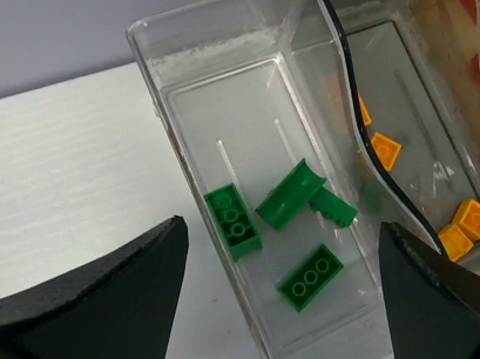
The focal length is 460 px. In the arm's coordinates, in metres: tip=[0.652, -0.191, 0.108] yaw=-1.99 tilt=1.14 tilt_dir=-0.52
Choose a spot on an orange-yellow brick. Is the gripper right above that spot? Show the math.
Orange-yellow brick: at (474, 218)
Spot straight below the gripper: (256, 247)
Error right in the image ≈ 0.119 m
Error up in the image ≈ 0.019 m
Image right, in the arm's axes = (cos(yaw), sin(yaw)) = (cos(-1.99), sin(-1.99)) = (-0.407, -0.913)
Image up, in the arm's axes = (-sin(yaw), cos(yaw)) = (0.913, -0.407)
Move = error right × image right + error up × image up = 0.119 × (-0.407, -0.913) + 0.019 × (0.913, -0.407) = (-0.031, -0.116) m
Goal = tip + move = (0.652, -0.191) + (-0.031, -0.116) = (0.621, -0.307) m
Distance to move = √((-0.031)² + (-0.116)²) = 0.120 m
Lined up (within 0.02 m)? 0.120 ≥ 0.02, so no
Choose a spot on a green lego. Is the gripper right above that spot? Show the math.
Green lego: at (224, 201)
Spot straight below the gripper: (256, 247)
Error right in the image ≈ -0.016 m
Error up in the image ≈ 0.022 m
Image right, in the arm's axes = (cos(yaw), sin(yaw)) = (cos(-1.99), sin(-1.99)) = (-0.407, -0.913)
Image up, in the arm's axes = (-sin(yaw), cos(yaw)) = (0.913, -0.407)
Move = error right × image right + error up × image up = -0.016 × (-0.407, -0.913) + 0.022 × (0.913, -0.407) = (0.027, 0.006) m
Goal = tip + move = (0.652, -0.191) + (0.027, 0.006) = (0.679, -0.185) m
Distance to move = √(0.027² + 0.006²) = 0.028 m
Lined up (within 0.02 m)? 0.028 ≥ 0.02, so no
